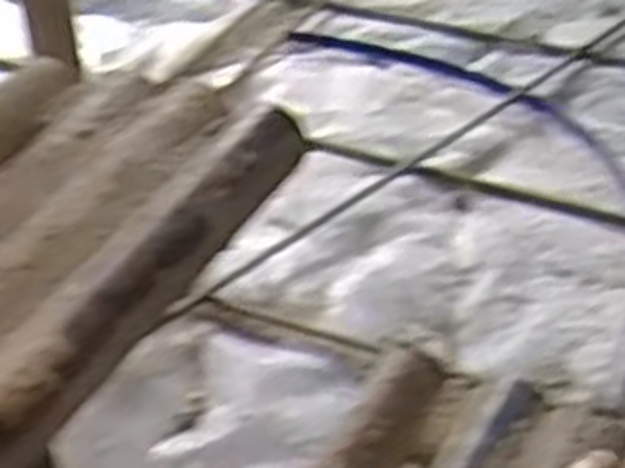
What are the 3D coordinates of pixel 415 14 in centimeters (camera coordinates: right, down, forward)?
(13.0, -28.1, 163.0)

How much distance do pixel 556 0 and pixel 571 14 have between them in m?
0.027

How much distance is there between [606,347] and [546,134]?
336mm

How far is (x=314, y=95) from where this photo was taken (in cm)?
149.5

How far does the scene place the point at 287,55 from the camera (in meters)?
1.547

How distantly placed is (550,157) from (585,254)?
15.9cm

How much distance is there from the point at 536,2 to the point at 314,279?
0.541 metres

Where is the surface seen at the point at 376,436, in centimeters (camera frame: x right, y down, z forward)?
(3.8, 12.0, 75.2)

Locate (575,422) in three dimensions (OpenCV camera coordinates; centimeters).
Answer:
(15.6, 11.3, 76.2)

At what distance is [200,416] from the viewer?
1118mm

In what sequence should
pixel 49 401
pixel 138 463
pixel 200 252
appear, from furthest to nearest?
1. pixel 138 463
2. pixel 200 252
3. pixel 49 401

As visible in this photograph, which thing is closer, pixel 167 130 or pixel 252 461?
pixel 167 130

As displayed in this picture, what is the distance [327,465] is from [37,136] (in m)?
0.259

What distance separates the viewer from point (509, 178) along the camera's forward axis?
1.329m

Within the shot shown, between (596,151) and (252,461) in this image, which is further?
(596,151)

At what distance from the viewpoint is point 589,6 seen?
159.5 cm

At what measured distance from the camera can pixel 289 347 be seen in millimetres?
1161

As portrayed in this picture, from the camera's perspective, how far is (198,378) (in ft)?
3.790

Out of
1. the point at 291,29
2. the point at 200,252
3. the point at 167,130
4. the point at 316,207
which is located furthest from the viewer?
the point at 291,29

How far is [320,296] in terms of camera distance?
1.209 m

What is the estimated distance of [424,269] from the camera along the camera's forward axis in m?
1.233

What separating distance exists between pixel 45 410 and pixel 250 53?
1044 mm

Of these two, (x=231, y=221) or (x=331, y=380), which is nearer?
(x=231, y=221)
